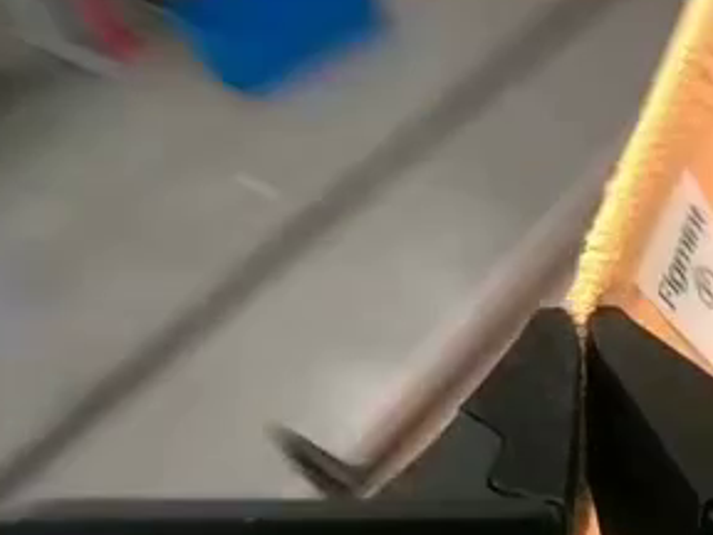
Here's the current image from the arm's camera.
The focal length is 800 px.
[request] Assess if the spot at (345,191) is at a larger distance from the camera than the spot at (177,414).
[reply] yes
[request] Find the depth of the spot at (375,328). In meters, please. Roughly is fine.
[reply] About 1.8 m from the camera.
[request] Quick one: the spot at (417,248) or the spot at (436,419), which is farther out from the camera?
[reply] It's the spot at (417,248).
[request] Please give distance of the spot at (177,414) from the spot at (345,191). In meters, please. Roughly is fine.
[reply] About 0.7 m.
